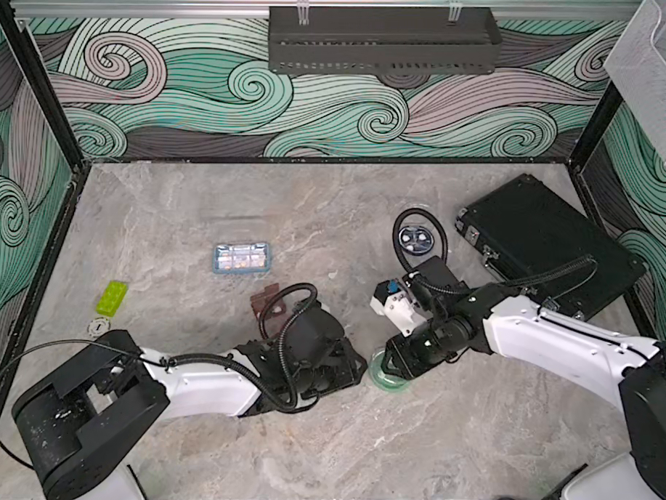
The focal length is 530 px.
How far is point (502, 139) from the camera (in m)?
1.25
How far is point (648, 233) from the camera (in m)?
1.04
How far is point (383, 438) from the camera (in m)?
0.84
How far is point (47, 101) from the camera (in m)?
1.12
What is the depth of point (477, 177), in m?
1.22
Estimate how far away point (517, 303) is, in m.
0.62
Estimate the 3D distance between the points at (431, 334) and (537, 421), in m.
0.28
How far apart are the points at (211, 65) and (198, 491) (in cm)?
78.2
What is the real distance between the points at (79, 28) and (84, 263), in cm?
46.0
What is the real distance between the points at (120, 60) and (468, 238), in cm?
79.9
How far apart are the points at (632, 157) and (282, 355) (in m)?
0.85
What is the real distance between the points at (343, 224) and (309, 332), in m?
0.47
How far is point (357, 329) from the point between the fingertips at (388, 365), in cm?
11.8
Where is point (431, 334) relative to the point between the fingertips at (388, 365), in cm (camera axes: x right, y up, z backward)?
4.5, 8.0, 11.3
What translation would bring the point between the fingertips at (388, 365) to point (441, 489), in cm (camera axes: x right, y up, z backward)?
6.9, -16.3, 7.6
